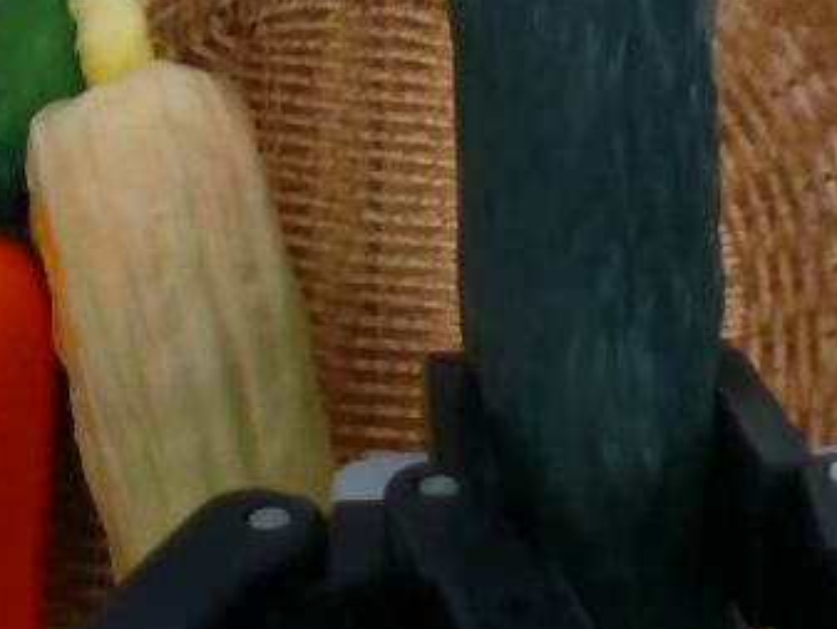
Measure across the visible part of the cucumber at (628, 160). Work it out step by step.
Actual size ≈ 2.8 cm
Edge pixels: (460, 174), (720, 153)
Size in the image = √((720 - 460)² + (174 - 153)²) = 261 px
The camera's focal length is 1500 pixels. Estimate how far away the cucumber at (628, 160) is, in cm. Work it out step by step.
Distance = focal length × actual size / size in the image = 1500 × 2.8 / 261 = 16.1 cm
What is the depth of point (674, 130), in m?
0.158
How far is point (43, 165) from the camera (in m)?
0.316
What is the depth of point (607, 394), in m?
0.161
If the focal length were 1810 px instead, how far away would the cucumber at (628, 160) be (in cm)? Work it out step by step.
Distance = focal length × actual size / size in the image = 1810 × 2.8 / 261 = 19.4 cm
